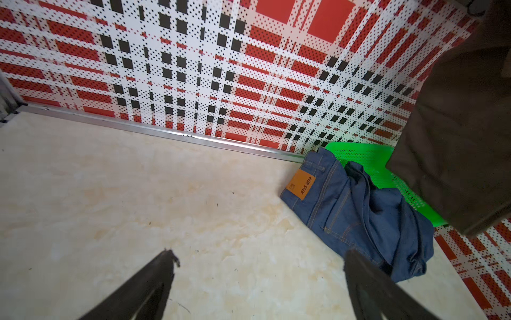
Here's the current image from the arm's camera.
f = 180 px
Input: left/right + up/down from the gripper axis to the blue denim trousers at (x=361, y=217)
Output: 215 millimeters right, then 184 millimeters down.
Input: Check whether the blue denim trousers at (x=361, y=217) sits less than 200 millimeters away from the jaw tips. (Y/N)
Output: N.
